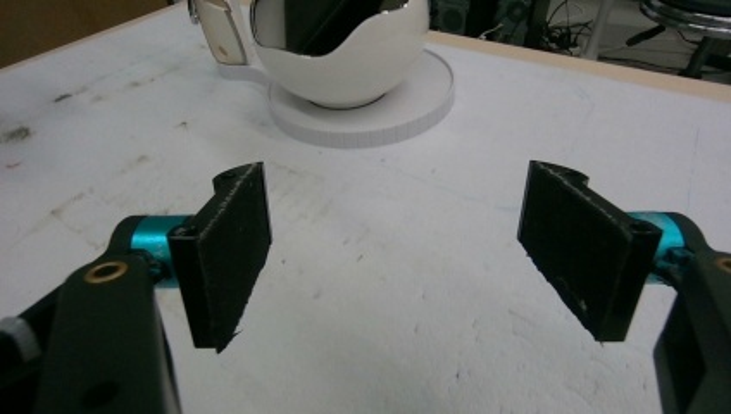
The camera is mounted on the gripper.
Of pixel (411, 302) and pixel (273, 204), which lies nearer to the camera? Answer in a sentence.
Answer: Checking pixel (411, 302) against pixel (273, 204), the one with less depth is pixel (411, 302).
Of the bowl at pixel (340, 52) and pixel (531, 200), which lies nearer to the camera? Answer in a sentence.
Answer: Checking the bowl at pixel (340, 52) against pixel (531, 200), the one with less depth is pixel (531, 200).
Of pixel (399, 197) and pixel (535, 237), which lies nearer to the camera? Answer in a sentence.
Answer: Checking pixel (399, 197) against pixel (535, 237), the one with less depth is pixel (535, 237).
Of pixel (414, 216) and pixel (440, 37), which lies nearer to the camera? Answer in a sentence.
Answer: Checking pixel (414, 216) against pixel (440, 37), the one with less depth is pixel (414, 216).
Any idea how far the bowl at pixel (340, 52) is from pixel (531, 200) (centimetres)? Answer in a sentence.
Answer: From the bowl at pixel (340, 52) to pixel (531, 200) it is 17.8 cm.
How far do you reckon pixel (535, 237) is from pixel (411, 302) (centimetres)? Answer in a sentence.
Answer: The 3D distance between pixel (535, 237) and pixel (411, 302) comes to 9.6 cm.
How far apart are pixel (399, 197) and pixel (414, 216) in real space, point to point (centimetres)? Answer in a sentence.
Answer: Measured point to point, pixel (399, 197) and pixel (414, 216) are 1.9 cm apart.
